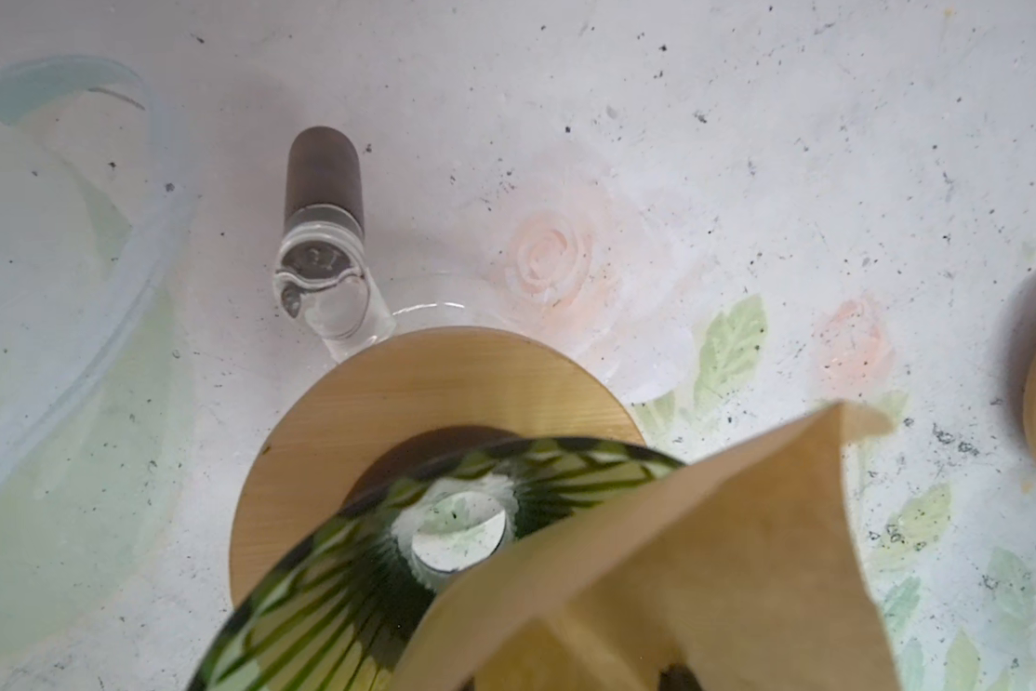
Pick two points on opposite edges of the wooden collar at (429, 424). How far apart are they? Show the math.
Actual size ~ 7.8 cm
Edge pixels: (239, 500), (578, 365)
Size in the image = sqrt((578 - 239)**2 + (500 - 365)**2) = 365 px
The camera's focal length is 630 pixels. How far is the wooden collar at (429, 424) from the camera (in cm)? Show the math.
Depth = focal length * actual size / size in the image = 630 * 7.8 / 365 = 13.5 cm
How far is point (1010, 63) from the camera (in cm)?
29.4
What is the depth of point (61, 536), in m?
0.240
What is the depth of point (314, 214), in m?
0.154
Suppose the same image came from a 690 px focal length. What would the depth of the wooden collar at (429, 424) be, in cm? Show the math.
Depth = focal length * actual size / size in the image = 690 * 7.8 / 365 = 14.7 cm
